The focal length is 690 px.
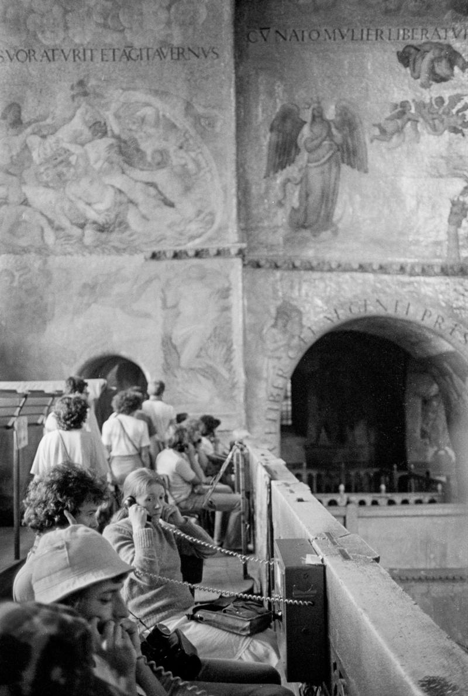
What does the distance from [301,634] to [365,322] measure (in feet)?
39.0

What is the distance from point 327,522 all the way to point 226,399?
882cm

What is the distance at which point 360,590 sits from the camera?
9.58 ft

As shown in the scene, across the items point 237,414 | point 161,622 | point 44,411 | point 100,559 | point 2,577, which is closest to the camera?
point 100,559

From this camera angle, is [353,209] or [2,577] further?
[353,209]

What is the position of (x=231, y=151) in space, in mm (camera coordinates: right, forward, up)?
(-51, 13281, 3780)

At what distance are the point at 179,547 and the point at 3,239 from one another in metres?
10.2

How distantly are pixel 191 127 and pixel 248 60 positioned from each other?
207 cm

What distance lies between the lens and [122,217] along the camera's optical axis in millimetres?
13328

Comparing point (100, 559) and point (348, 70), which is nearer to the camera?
point (100, 559)

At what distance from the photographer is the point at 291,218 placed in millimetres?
14094

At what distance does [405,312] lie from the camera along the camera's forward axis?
1398cm

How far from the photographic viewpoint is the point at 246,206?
554 inches

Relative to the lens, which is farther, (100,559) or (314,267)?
(314,267)

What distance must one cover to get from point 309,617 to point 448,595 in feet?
36.2

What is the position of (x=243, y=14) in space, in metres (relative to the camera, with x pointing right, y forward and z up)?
(0.20, 13.98, 6.74)

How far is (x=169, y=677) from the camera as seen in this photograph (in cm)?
268

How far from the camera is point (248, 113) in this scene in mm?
13977

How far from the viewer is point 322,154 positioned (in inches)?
551

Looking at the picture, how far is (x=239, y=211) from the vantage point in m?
14.0

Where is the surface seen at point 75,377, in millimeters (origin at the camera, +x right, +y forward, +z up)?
(-1639, 7125, -302)

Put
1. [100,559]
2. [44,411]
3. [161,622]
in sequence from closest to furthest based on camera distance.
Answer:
[100,559] < [161,622] < [44,411]

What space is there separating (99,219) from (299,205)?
13.2 ft
